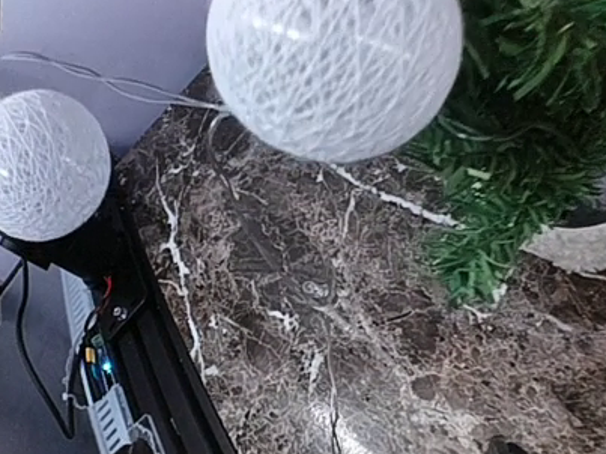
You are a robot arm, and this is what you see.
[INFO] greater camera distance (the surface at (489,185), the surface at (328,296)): the surface at (328,296)
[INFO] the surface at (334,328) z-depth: 33.2cm
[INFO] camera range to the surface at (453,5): 8.5cm
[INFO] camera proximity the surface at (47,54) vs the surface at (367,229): the surface at (367,229)
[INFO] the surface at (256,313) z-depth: 37.9cm
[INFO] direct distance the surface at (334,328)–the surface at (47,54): 50.2cm
